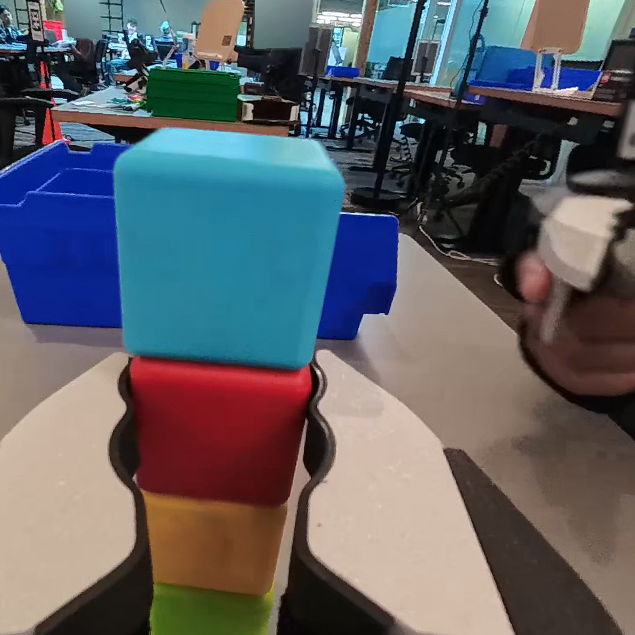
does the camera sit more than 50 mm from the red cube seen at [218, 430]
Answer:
yes
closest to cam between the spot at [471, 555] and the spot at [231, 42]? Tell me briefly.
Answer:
The spot at [471, 555] is closest.
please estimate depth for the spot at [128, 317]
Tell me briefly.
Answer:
Roughly 99 mm.
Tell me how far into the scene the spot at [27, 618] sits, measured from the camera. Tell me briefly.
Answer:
Looks like 52 mm.
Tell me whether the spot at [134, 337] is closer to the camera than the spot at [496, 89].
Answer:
yes
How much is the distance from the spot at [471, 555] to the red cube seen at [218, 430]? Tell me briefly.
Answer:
It's about 61 mm.
